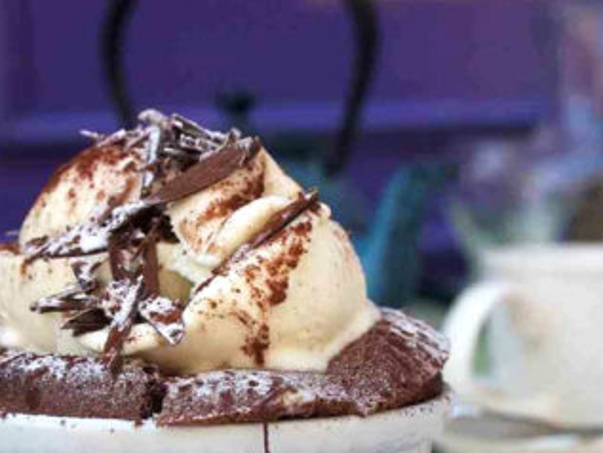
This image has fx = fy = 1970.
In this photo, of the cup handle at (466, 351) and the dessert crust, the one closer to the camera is the dessert crust.
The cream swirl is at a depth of 35.6 cm.
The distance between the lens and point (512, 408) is 48.2 cm.
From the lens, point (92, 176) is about 37.7 cm away.
